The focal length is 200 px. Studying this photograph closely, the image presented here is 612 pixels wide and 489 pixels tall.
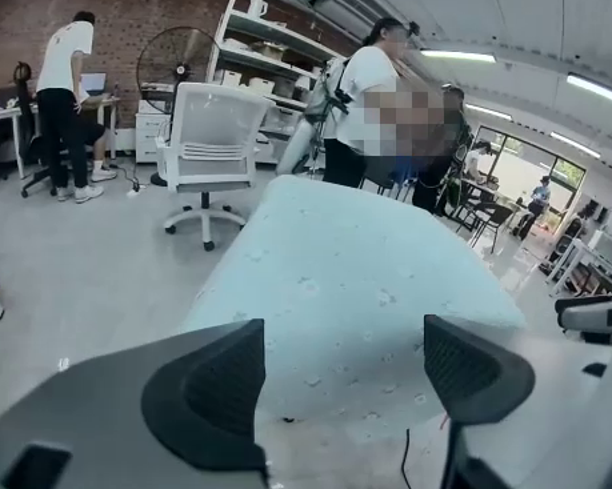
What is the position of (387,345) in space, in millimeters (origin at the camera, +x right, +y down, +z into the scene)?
(78, 105, 184)

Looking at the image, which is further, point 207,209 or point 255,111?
point 207,209

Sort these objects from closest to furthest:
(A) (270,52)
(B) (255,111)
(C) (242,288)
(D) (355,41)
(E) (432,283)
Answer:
(C) (242,288) < (E) (432,283) < (B) (255,111) < (A) (270,52) < (D) (355,41)

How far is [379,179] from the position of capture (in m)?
1.92

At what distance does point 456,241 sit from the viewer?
1.367ft

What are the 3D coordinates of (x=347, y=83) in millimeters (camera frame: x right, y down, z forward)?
(182, -843, 850)

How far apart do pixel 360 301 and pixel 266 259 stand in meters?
0.12

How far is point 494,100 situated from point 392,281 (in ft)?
18.39

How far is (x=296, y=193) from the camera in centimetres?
45.7

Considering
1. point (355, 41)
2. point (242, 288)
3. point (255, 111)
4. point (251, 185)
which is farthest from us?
point (355, 41)

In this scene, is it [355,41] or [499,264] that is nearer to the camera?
[499,264]

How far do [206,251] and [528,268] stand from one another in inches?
159.31

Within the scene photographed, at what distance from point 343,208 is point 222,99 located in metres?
0.82

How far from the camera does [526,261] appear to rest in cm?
211.8

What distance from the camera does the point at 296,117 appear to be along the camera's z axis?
2.42 metres

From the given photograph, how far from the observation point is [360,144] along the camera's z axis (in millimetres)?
970

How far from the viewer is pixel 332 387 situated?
0.18 m

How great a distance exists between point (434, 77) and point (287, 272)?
5858 millimetres

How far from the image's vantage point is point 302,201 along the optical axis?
420 mm

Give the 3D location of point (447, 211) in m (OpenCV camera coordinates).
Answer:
(2.591, -0.591, 3.108)

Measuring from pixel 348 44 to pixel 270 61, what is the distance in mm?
1834

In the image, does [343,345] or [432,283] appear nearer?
[343,345]

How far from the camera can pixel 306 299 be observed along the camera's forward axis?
211 millimetres
